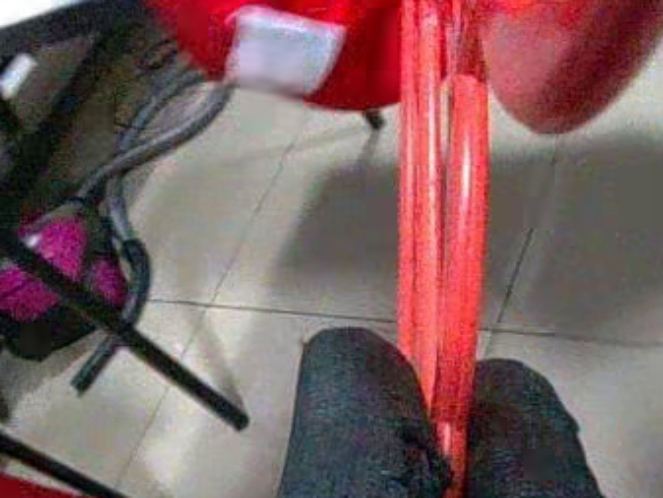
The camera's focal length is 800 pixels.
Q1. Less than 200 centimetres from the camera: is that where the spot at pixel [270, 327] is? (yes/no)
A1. Yes

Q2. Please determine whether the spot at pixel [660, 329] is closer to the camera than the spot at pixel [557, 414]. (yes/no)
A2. No

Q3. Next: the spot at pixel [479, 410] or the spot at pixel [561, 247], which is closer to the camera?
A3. The spot at pixel [479, 410]

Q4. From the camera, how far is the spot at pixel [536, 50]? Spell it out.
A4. Six centimetres

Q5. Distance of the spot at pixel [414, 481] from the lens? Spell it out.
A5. Six centimetres

